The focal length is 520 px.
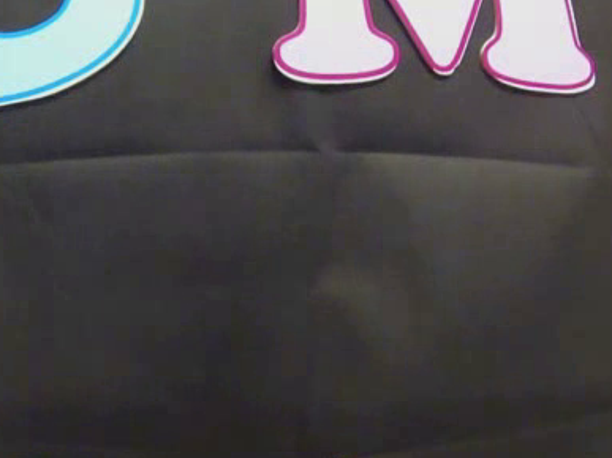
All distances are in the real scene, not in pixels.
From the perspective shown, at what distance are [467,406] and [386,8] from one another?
511mm

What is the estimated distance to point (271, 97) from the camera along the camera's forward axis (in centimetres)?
46.6

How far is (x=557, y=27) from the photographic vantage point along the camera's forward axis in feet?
1.586

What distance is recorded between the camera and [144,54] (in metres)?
0.438

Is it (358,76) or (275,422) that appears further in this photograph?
(275,422)

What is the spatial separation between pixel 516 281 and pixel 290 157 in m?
0.294

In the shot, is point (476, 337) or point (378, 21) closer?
point (378, 21)

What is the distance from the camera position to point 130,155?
459 millimetres

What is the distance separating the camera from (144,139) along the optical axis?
0.458 metres

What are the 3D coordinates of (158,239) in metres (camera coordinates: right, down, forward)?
(-0.140, 0.010, 0.482)

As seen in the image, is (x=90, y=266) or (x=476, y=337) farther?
(x=476, y=337)

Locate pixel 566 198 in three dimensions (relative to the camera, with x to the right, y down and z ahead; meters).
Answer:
(0.297, -0.047, 0.533)

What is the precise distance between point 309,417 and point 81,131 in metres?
0.427

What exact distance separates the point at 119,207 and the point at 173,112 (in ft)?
0.379

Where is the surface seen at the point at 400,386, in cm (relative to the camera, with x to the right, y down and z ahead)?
(11.4, 19.9, 55.8)

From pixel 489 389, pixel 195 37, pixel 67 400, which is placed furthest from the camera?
pixel 489 389

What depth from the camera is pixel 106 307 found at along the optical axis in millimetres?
491

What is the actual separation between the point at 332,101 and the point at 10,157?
12.39 inches

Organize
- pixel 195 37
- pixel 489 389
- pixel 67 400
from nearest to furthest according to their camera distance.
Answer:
pixel 195 37 < pixel 67 400 < pixel 489 389

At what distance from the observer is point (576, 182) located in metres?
0.530

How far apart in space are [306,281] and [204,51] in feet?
0.893

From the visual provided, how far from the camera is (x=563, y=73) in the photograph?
0.498 meters

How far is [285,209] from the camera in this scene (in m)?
0.493
